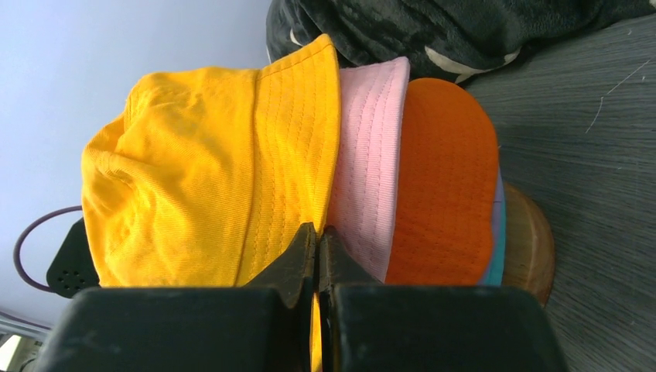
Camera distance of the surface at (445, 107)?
Approximately 0.178 meters.

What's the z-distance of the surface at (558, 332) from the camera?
Approximately 0.201 meters.

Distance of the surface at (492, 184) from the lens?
Approximately 0.171 meters.

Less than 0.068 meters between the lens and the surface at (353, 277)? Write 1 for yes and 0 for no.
0

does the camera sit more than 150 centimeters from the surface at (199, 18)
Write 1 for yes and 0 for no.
0

